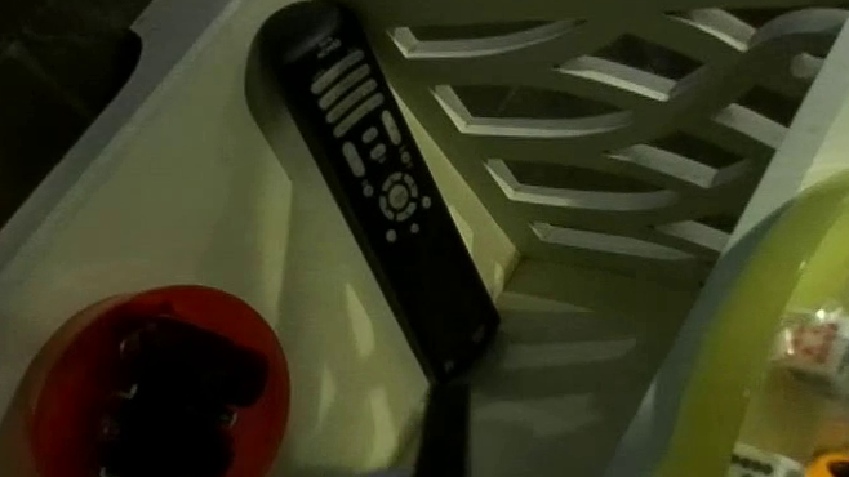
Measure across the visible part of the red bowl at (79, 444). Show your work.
Real size ≈ 11.4 cm
Edges: (34, 476), (279, 345)
Apparent size = √((279 − 34)² + (476 − 345)²) = 278 px
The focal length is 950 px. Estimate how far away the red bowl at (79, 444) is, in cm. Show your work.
Distance from the camera = focal length × real size ÷ apparent size = 950 × 11.4 ÷ 278 = 39.0 cm
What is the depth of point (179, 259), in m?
0.441
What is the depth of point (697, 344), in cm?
22.0
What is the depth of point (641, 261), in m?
0.532
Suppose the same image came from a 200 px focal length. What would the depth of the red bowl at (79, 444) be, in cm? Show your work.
Distance from the camera = focal length × real size ÷ apparent size = 200 × 11.4 ÷ 278 = 8.2 cm
